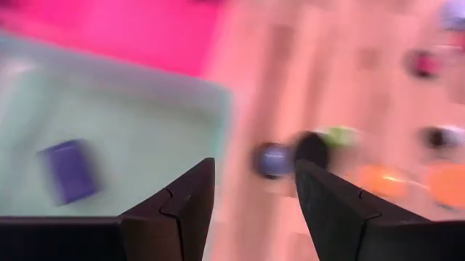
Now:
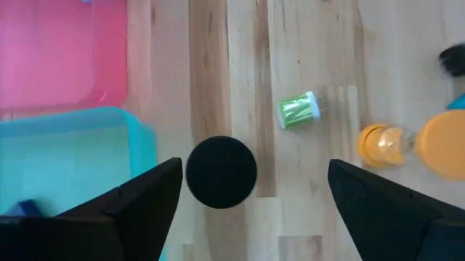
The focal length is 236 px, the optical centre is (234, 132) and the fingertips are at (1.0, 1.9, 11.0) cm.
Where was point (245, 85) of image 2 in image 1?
[296, 110]
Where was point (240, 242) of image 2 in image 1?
[262, 231]
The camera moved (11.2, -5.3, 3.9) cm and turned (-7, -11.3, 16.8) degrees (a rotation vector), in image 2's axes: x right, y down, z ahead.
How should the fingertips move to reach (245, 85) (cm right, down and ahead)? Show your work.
In image 1: (296, 110)
Lens distortion: small
With the camera's turn undone = (296, 110) rotated by (7, 11.3, -16.8) degrees = (336, 52)
Parallax in x = 336 − 245 = 91 px
Pixels from centre = 336 − 234 = 102 px
Depth = (focal length × move right − pixels from centre × move ahead) / parallax = (236 × 11.2 − 102 × 3.9) / 91 = (2643.2 − 397.8) / 91 = 2245.4 / 91 = 24.7 cm
Right of the camera = (x − centre x) × depth / focal length = (245 − 234) × 24.7 / 236 = 1.2 cm
Down from the camera = (y − centre y) × depth / focal length = (85 − 132) × 24.7 / 236 = -4.9 cm
From the fingertips = (right, down, depth) − fingertips = (1.2, -4.9, 24.7) − (1.0, 1.9, 11.0) = (0.2, -6.8, 13.7) cm
Is that point where the fingertips would close? no
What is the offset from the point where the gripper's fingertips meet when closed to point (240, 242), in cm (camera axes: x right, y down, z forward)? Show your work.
In image 1: (262, 231)
Lens distortion: small
With the camera's turn undone = (262, 231) rotated by (7, 11.3, -16.8) degrees = (332, 184)
Parallax in x = 332 − 240 = 92 px
Pixels from centre = 332 − 234 = 98 px
Depth = (focal length × move right − pixels from centre × move ahead) / parallax = (236 × 11.2 − 98 × 3.9) / 92 = (2643.2 − 382.2) / 92 = 2261 / 92 = 24.6 cm
Right of the camera = (x − centre x) × depth / focal length = (240 − 234) × 24.6 / 236 = 0.6 cm
Down from the camera = (y − centre y) × depth / focal length = (242 − 132) × 24.6 / 236 = 11.5 cm
From the fingertips = (right, down, depth) − fingertips = (0.6, 11.5, 24.6) − (1.0, 1.9, 11.0) = (-0.4, 9.6, 13.6) cm
Is that point where the fingertips would close? no
